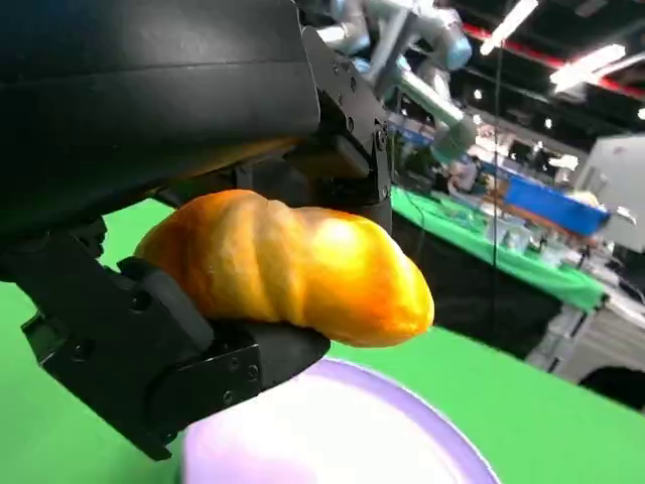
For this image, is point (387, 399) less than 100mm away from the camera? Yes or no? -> no
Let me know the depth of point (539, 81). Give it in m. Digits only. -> 4.998
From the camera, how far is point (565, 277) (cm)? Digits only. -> 93.5
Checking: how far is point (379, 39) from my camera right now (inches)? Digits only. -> 67.2
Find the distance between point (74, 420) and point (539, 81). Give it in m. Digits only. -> 5.967
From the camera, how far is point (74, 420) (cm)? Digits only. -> 21.3
